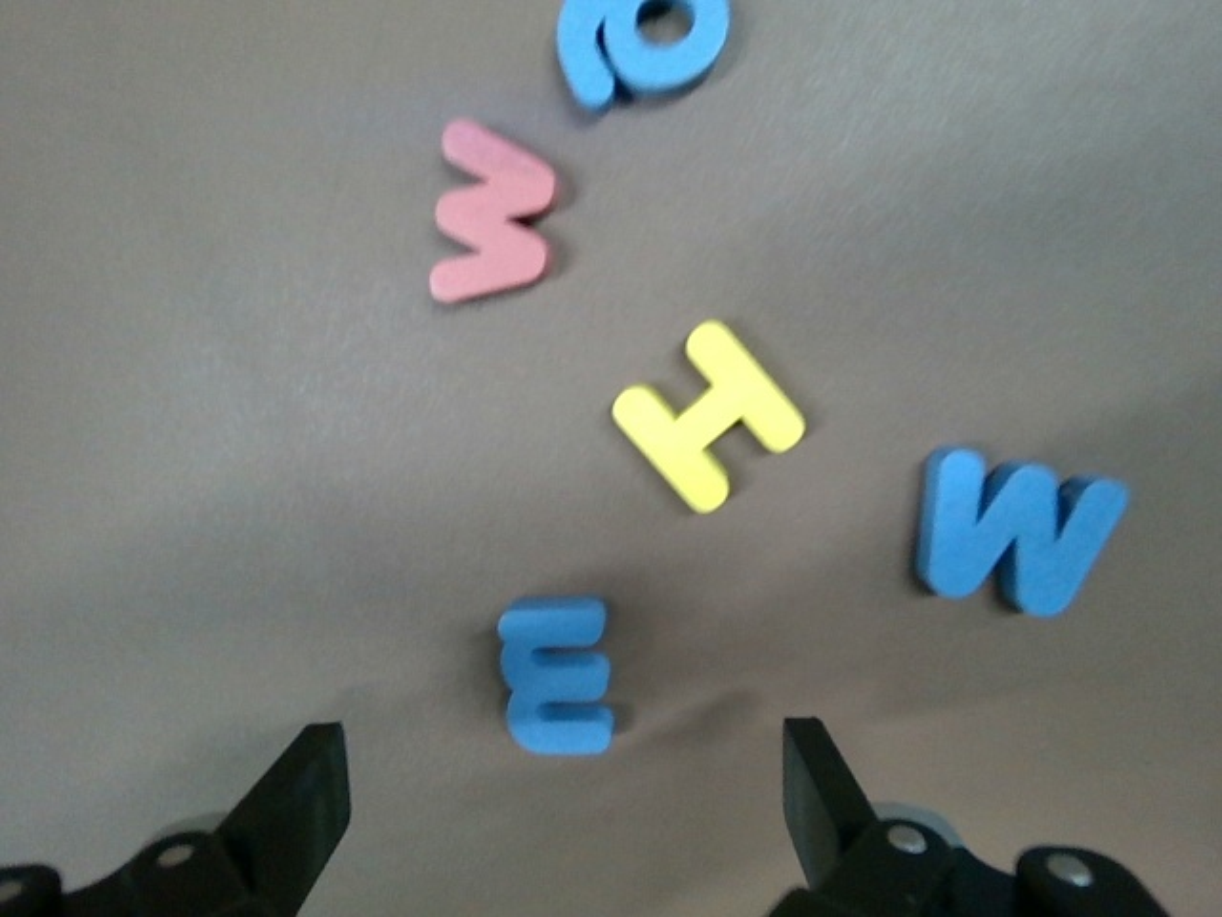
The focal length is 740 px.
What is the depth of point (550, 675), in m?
0.17
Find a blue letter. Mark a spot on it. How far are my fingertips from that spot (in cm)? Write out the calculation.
Where the fingertips would meet: pixel (566, 730), depth ≈ 16.4 cm
Blue letter: pixel (1012, 524), depth ≈ 15.2 cm
Ahead = object depth - fingertip depth = 15.2 - 16.4 = -1.2 cm
Right of the fingertips ≈ 9.3 cm
Down from the fingertips ≈ -4.7 cm
Straight-line distance = √(ahead² + right² + down²) = √((-1.2)² + 9.3² + (-4.7)²) = 10.5 cm
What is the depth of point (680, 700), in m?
0.17
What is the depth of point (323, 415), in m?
0.17
